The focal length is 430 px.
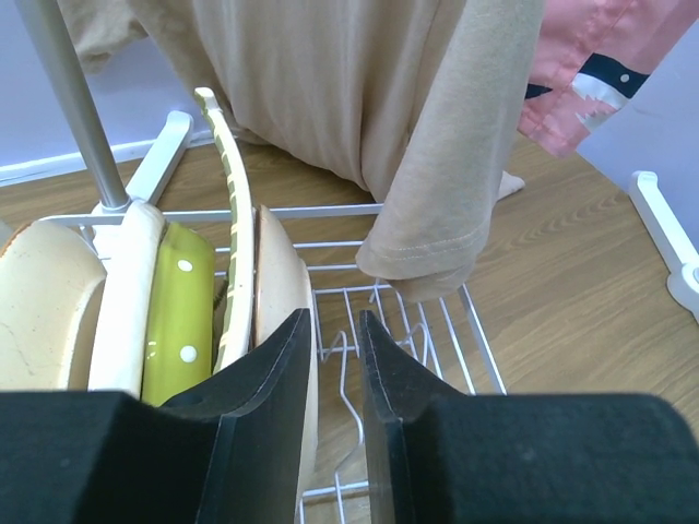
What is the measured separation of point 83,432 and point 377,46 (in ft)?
0.836

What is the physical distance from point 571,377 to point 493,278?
0.124 metres

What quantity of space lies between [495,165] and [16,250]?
8.55 inches

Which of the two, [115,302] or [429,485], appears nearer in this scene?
[429,485]

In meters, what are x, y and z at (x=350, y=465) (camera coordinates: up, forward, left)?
(-0.154, 0.330, 0.002)

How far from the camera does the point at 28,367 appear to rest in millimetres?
167

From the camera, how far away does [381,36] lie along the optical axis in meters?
0.235

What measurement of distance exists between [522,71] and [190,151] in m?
0.464

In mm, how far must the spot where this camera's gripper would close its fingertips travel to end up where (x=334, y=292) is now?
277

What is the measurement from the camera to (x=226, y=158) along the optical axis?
19.2 cm

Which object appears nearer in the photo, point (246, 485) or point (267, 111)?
point (246, 485)

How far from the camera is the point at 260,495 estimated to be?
0.237 feet

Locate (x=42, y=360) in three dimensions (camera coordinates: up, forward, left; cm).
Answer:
(-3.8, 17.2, 12.6)

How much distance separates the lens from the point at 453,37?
0.174 metres

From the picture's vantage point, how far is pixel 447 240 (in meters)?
0.227

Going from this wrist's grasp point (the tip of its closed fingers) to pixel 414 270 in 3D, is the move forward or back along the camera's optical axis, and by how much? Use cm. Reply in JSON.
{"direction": "forward", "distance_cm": 9.4}

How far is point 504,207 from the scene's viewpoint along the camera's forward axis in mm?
540

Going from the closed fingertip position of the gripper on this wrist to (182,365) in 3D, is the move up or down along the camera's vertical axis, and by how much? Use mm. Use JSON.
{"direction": "down", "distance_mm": 21}

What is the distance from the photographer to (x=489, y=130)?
7.35 inches

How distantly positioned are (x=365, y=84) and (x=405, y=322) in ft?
0.736

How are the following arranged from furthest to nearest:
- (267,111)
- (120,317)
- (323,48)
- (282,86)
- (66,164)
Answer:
1. (66,164)
2. (267,111)
3. (282,86)
4. (323,48)
5. (120,317)

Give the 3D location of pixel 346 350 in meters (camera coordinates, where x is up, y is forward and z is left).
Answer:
(-0.076, 0.389, 0.005)

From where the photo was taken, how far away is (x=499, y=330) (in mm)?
428

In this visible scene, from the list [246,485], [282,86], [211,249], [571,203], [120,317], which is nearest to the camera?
[246,485]

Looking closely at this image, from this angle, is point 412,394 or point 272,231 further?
point 272,231

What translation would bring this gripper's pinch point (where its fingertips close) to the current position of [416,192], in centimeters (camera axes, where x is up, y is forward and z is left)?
(5.6, 6.6, -3.9)

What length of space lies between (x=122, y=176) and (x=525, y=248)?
1.584ft
